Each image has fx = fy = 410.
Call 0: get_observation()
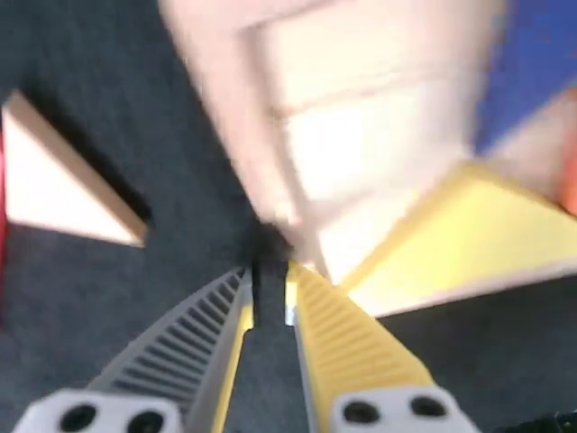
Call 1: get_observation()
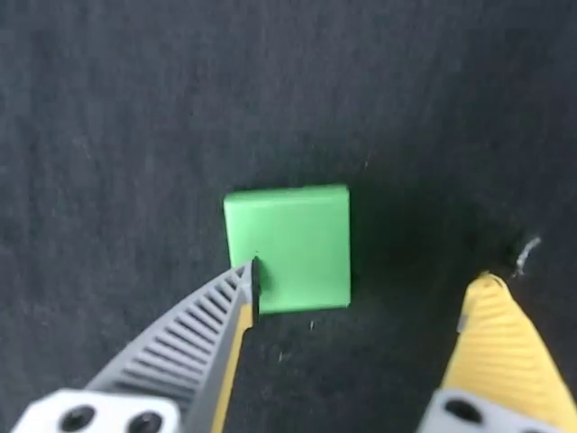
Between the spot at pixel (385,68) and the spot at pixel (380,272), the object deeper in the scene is the spot at pixel (380,272).
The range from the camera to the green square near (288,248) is 11.3cm.
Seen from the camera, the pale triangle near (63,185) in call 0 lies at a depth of 9.8cm.
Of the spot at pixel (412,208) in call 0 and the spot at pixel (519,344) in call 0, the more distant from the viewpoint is the spot at pixel (519,344) in call 0.
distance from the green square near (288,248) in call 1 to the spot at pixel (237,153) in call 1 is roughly 2.9cm
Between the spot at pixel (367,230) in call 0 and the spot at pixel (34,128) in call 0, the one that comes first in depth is the spot at pixel (34,128) in call 0.
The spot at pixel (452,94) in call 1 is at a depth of 10.2cm.
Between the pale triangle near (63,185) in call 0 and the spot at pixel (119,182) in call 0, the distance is 1.3cm.
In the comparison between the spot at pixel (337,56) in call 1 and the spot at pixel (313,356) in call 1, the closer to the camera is the spot at pixel (337,56) in call 1.
